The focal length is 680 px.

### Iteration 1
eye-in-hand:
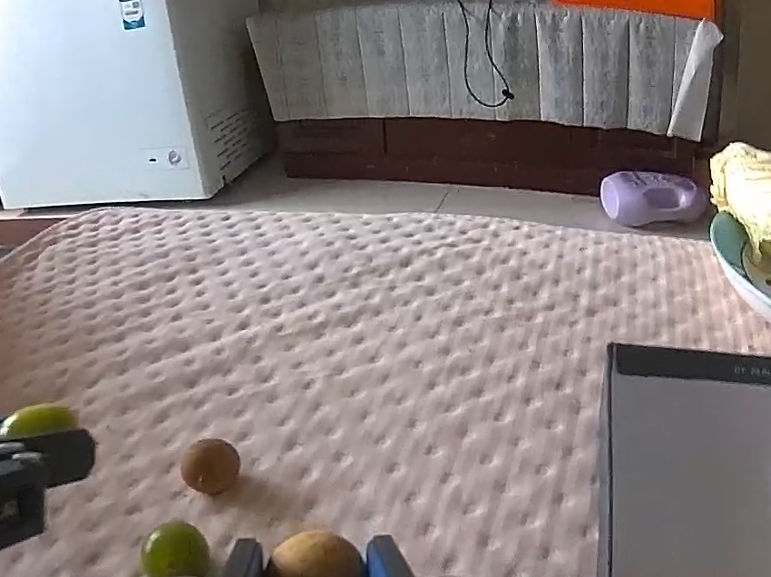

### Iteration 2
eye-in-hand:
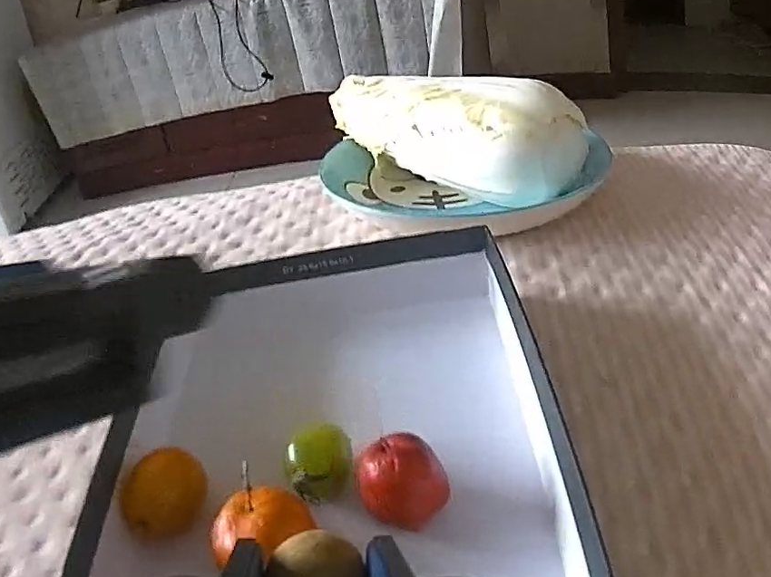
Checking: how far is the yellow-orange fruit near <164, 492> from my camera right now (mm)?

256 mm

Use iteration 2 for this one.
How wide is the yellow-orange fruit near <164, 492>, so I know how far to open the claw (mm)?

38 mm

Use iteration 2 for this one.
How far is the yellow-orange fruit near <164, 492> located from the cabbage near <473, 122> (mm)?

285 mm

